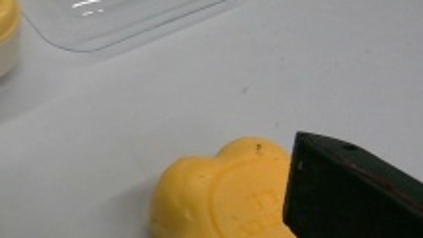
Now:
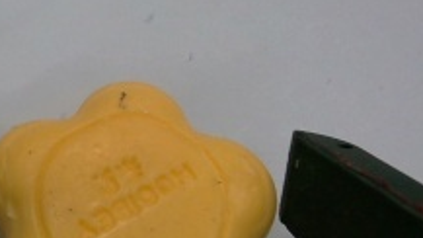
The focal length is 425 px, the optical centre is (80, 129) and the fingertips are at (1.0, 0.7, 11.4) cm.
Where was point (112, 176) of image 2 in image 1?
[258, 199]
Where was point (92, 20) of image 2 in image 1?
[201, 87]
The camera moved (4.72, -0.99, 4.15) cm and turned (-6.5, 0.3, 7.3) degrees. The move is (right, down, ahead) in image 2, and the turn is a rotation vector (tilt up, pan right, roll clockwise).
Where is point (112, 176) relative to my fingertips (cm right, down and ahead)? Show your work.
Same point in image 1: (258, 199)
Lens distortion: small
Corrected for the turn = (258, 199) rotated by (6.5, -0.3, -7.3) degrees = (258, 128)
Shift in x = 258 - 112 = 146 px
Pixels from centre = 258 - 80 = 178 px
Depth = (focal length · move right - pixels from centre · move ahead) / shift = (425 · 4.72 - 178 · 4.15) / 146 = (2006 - 738.7) / 146 = 1267.3 / 146 = 8.7 cm
Right of the camera = (x - centre x) · depth / focal length = (112 - 80) · 8.7 / 425 = 0.7 cm
Down from the camera = (y - centre y) · depth / focal length = (176 - 129) · 8.7 / 425 = 1.0 cm
Offset = (right, down, depth) - fingertips = (0.7, 1.0, 8.7) - (1.0, 0.7, 11.4) = (-0.3, 0.3, -2.7) cm
Is that point where the fingertips would close? maybe
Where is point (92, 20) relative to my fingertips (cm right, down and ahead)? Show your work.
Same point in image 1: (201, 87)
Lens distortion: small
Corrected for the turn = (201, 87) rotated by (6.5, -0.3, -7.3) degrees = (191, 22)
Shift in x = 191 - 92 = 99 px
Pixels from centre = 191 - 80 = 111 px
Depth = (focal length · move right - pixels from centre · move ahead) / shift = (425 · 4.72 - 111 · 4.15) / 99 = (2006 - 460.65) / 99 = 1545.35 / 99 = 15.6 cm
Right of the camera = (x - centre x) · depth / focal length = (92 - 80) · 15.6 / 425 = 0.4 cm
Down from the camera = (y - centre y) · depth / focal length = (20 - 129) · 15.6 / 425 = -4.0 cm
Offset = (right, down, depth) - fingertips = (0.4, -4.0, 15.6) - (1.0, 0.7, 11.4) = (-0.6, -4.7, 4.2) cm
Is that point where the fingertips would close? no
